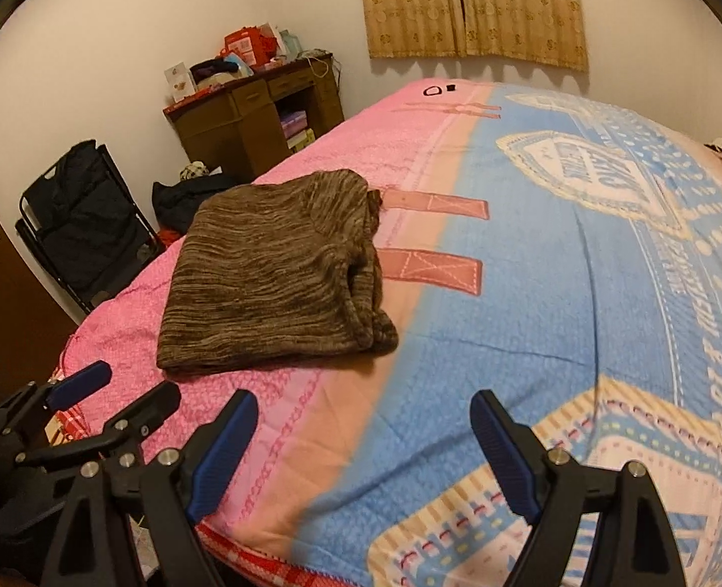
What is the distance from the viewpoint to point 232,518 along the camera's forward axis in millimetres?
147

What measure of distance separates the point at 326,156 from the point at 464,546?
1.695 feet

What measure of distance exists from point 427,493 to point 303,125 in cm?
214.9

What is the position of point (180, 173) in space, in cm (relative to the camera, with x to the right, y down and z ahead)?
(-110.2, -75.2, 154.3)

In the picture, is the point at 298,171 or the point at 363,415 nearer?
the point at 363,415

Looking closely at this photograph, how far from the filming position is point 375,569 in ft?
0.38

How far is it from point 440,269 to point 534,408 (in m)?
0.14

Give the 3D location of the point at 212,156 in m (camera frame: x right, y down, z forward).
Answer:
(-0.856, -0.808, 1.503)

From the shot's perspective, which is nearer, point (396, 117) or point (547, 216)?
point (547, 216)

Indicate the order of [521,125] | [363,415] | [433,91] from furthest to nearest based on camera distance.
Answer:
[433,91]
[521,125]
[363,415]

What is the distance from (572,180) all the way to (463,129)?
24.0 cm

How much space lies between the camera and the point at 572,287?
21.6 cm

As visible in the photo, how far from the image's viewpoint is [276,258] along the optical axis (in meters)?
0.25

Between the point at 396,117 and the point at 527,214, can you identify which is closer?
the point at 527,214

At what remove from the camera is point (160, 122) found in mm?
1305

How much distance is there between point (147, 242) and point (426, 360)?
1.56m

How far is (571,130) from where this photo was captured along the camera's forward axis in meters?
0.49

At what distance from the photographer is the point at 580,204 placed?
0.964 ft

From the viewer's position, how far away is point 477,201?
31.9 cm

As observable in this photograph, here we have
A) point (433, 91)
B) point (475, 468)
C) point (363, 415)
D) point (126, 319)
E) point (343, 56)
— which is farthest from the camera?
point (343, 56)

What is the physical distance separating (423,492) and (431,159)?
40.1 cm

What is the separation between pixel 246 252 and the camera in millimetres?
270

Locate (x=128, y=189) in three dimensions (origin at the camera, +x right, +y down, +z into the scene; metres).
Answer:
(-1.156, -0.542, 1.140)
